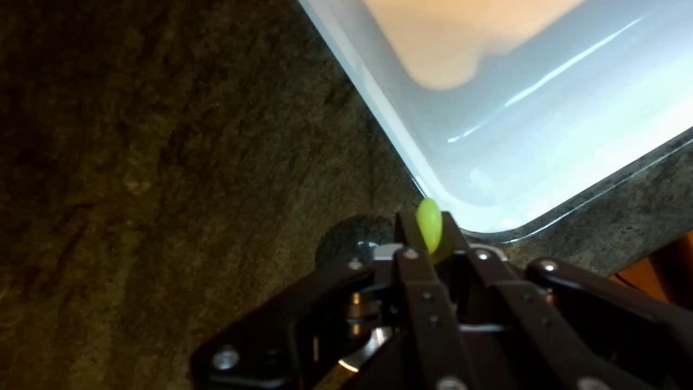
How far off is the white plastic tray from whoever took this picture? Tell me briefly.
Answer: Depth: 53.6 cm.
